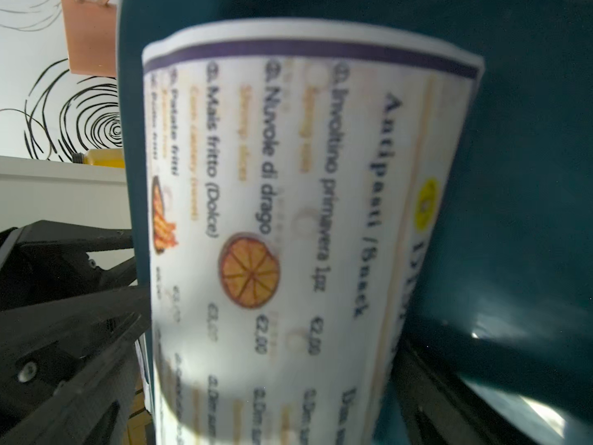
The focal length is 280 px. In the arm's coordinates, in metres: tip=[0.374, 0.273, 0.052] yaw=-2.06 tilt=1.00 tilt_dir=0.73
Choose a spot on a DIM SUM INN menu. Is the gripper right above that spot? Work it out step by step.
DIM SUM INN menu: pixel (306, 119)
Going straight down, the gripper lands at: (265, 354)
Error right in the picture ~ 0.028 m
Error up in the picture ~ 0.071 m
Picture right, in the arm's axes = (cos(yaw), sin(yaw)) = (cos(-2.06), sin(-2.06)) = (-0.470, -0.883)
Picture up, in the arm's axes = (-sin(yaw), cos(yaw)) = (0.883, -0.470)
Move = error right * picture right + error up * picture up = 0.028 * (-0.470, -0.883) + 0.071 * (0.883, -0.470) = (0.050, -0.058) m
New position = tip + move = (0.374, 0.273) + (0.050, -0.058) = (0.424, 0.215) m
Distance to move = sqrt(0.050**2 + (-0.058)**2) = 0.077 m
Lined up (within 0.02 m)? 0.077 >= 0.02, so no
